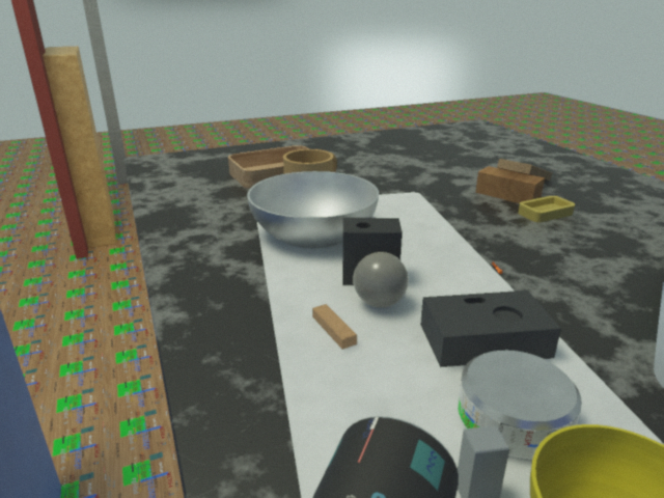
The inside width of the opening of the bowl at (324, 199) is 16.5 centimetres.
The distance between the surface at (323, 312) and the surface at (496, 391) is 18.8 centimetres.
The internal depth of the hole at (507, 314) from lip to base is 0.5 centimetres.
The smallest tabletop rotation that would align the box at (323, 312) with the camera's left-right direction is 61 deg.
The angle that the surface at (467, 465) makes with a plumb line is 0 deg.
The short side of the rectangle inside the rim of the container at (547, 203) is 3.4 centimetres.
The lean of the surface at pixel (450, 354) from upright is 0 deg.
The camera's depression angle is 27 deg.
